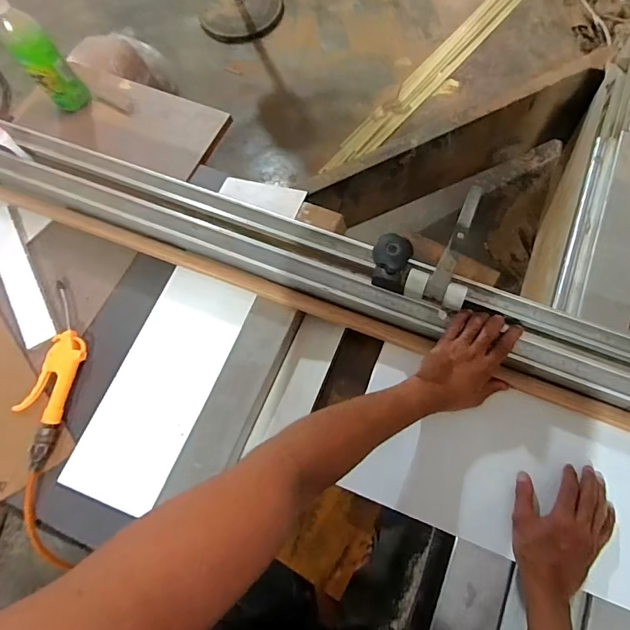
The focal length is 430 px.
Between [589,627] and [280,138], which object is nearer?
[589,627]

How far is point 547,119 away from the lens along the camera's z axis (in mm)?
1388

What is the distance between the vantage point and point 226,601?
28.0cm

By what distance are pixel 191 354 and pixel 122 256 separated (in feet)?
0.737

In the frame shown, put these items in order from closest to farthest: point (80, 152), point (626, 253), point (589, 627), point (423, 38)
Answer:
1. point (589, 627)
2. point (626, 253)
3. point (80, 152)
4. point (423, 38)

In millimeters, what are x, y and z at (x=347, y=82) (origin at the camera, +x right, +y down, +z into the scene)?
(157, -1065, 1945)

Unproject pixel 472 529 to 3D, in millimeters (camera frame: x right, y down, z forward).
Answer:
(203, 273, 538)

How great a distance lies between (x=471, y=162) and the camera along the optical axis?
1413 millimetres

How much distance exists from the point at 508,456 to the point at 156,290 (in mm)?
592

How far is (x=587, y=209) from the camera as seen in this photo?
0.675 m

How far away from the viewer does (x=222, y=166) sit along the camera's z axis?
1.981 metres

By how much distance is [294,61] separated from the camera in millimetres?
2022

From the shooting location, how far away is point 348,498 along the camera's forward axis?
60.7 centimetres

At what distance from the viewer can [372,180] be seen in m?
1.320

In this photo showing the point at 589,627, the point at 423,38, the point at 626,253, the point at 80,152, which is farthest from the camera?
the point at 423,38

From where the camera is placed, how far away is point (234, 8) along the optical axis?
1949 mm

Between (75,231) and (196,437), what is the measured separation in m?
0.439

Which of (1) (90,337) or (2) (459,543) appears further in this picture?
(1) (90,337)

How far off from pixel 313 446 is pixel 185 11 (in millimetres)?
2478

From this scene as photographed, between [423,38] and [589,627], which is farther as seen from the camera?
[423,38]

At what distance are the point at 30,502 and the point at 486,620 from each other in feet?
2.043

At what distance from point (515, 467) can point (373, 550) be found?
0.877m

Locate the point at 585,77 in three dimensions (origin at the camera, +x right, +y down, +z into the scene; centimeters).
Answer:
(86.4, -76.0, 126.3)
